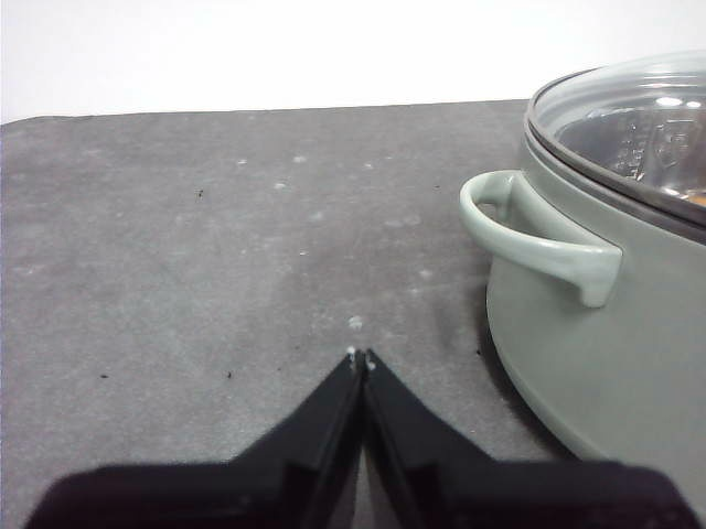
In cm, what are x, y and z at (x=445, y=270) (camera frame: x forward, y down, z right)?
(38.0, 0.4, 6.4)

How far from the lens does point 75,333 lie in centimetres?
33.0

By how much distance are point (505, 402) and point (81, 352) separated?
0.26m

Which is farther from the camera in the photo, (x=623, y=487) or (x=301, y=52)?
(x=301, y=52)

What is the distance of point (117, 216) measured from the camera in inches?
18.28

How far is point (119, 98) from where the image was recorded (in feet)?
2.36

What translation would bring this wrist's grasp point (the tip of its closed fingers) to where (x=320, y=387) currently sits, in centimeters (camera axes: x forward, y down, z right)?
(-2.5, -0.1, -0.9)

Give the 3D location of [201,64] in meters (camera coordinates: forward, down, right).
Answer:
(0.701, -0.280, -0.223)

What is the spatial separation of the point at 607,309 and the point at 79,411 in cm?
26.8

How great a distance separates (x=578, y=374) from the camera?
20.3 cm

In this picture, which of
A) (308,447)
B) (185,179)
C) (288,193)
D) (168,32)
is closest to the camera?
(308,447)

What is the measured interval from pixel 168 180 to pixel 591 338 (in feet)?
1.52

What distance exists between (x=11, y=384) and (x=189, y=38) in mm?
541

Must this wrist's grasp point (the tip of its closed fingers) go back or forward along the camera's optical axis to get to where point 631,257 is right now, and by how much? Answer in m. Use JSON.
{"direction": "forward", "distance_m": 0.037}

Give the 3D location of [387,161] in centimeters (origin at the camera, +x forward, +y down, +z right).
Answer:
(56.4, -11.7, 3.0)

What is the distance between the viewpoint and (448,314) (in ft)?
1.11

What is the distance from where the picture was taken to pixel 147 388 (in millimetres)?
289

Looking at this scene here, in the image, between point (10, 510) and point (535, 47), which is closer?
point (10, 510)

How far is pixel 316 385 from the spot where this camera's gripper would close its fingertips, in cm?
16.3

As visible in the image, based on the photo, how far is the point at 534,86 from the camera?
75.4cm

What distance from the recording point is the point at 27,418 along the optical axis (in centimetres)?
27.2

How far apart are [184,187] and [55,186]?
136 mm

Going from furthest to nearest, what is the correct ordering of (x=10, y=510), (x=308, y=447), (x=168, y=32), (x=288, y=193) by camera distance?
(x=168, y=32) → (x=288, y=193) → (x=10, y=510) → (x=308, y=447)

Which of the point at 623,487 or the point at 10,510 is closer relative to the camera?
the point at 623,487

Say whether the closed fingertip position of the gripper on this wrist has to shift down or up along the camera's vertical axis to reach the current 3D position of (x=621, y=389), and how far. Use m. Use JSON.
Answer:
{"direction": "down", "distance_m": 0.019}

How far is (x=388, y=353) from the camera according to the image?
0.31 meters

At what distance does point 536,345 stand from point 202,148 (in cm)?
50.6
